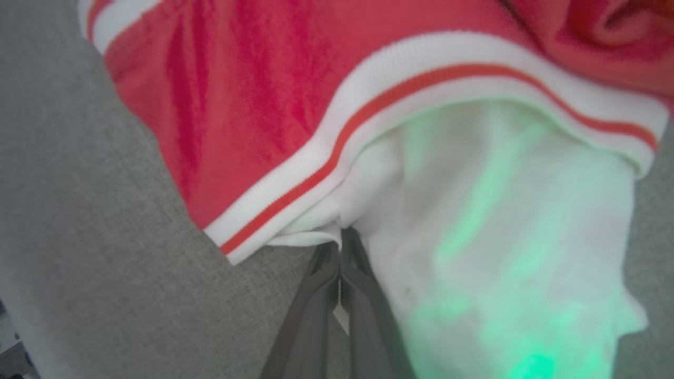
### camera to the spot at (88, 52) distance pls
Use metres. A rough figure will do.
Roughly 0.09 metres from the viewpoint.

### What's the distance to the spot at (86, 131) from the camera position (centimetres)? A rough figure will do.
It's 9 centimetres away.

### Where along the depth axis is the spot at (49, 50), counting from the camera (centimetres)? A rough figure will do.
That's 9 centimetres.

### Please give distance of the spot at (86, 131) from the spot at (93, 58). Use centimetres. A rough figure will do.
The distance is about 3 centimetres.

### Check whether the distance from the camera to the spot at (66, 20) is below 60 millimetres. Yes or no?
No

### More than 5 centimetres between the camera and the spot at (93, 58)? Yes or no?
Yes

